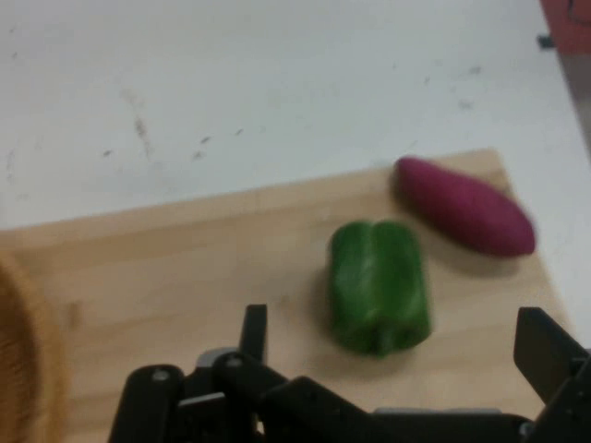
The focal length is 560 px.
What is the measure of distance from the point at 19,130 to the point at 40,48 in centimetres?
9.4

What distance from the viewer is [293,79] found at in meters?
0.500

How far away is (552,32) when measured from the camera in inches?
19.93

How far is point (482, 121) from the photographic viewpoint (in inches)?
18.32

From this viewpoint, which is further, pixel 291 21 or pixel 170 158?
pixel 291 21

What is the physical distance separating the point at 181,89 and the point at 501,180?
28.5cm

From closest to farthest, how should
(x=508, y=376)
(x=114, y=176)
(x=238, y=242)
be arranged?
1. (x=508, y=376)
2. (x=238, y=242)
3. (x=114, y=176)

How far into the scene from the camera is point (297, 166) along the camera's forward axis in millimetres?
461

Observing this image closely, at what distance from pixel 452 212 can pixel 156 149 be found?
252 mm

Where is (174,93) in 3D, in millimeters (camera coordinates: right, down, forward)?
(-109, -114, 503)

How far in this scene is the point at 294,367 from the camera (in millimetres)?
380

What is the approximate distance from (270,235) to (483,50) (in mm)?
257

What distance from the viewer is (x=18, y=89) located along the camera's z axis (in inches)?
20.44

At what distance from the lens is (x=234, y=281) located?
0.410 metres

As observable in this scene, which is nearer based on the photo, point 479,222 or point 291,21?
point 479,222

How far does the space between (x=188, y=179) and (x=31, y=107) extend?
0.557 feet

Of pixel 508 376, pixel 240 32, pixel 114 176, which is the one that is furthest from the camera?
pixel 240 32

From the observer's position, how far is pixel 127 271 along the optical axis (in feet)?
1.373

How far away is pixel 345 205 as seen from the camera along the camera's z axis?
0.429 m

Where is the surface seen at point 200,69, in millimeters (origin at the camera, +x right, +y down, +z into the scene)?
(-87, -139, 513)

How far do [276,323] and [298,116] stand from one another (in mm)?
186

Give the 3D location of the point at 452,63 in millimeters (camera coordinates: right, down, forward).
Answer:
(137, -139, 494)

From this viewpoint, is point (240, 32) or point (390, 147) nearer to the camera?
point (390, 147)
